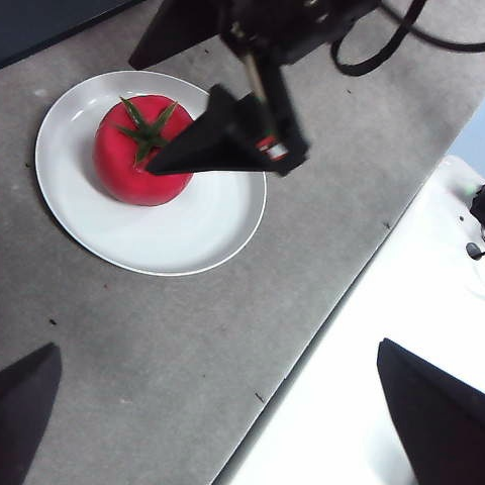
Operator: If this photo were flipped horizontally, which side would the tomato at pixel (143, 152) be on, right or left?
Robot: Right
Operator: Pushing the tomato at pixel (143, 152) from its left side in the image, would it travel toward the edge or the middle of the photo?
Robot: The middle
